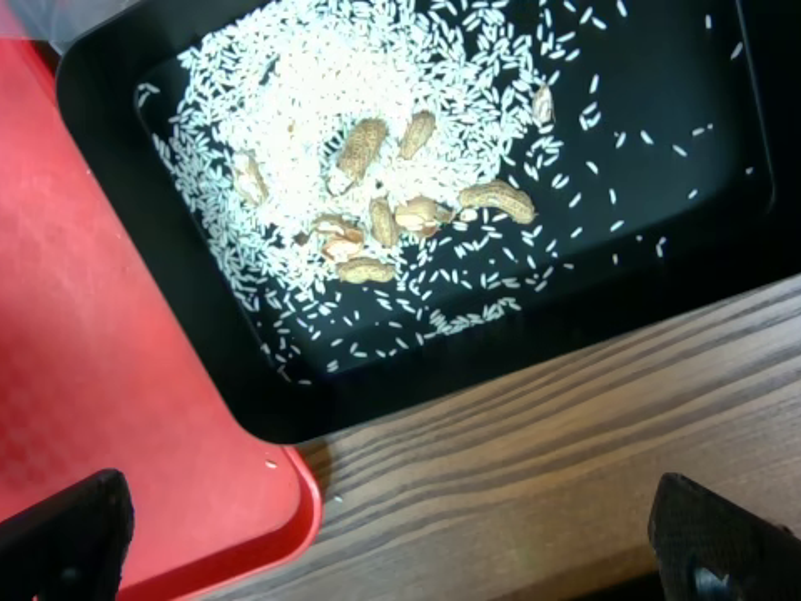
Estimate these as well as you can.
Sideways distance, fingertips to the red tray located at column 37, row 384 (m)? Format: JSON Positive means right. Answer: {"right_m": -0.194}
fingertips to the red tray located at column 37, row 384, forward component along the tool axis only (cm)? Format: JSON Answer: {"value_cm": 17.5}
